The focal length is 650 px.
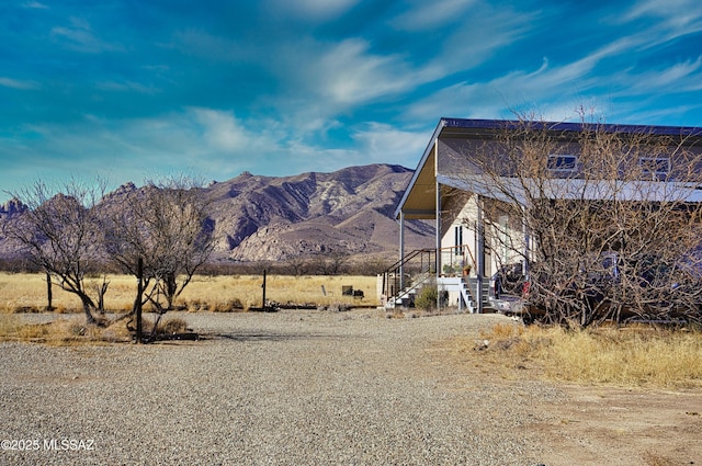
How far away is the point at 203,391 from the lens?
8930 millimetres

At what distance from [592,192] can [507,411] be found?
21.5ft

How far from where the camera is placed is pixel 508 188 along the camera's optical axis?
13516 millimetres

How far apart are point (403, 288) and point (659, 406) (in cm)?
1801

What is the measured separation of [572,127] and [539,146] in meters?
7.71

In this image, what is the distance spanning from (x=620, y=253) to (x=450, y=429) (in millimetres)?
6552

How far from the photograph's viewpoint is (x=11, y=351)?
12.9m

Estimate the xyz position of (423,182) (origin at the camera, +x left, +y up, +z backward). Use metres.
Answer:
(-2.90, 2.00, -25.81)

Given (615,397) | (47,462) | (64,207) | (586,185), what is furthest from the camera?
(64,207)

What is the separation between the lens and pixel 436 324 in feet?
60.9

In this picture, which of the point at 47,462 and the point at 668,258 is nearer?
the point at 47,462

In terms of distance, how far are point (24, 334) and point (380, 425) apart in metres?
11.4

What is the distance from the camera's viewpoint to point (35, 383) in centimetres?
954

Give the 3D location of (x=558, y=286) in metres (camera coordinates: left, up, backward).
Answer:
(-3.93, -1.02, -12.30)

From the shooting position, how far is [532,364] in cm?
1130

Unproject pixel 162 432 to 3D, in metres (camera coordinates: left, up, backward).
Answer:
(1.94, -2.06, -6.71)

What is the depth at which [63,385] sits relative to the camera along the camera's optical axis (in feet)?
30.8

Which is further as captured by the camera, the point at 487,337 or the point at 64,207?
the point at 64,207

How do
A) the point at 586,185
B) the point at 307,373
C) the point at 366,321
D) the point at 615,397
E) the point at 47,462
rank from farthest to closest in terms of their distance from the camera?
the point at 366,321 → the point at 586,185 → the point at 307,373 → the point at 615,397 → the point at 47,462

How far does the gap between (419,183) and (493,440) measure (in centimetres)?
1988

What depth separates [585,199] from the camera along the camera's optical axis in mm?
12641

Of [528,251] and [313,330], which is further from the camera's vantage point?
[313,330]

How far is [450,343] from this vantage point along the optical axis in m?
14.5
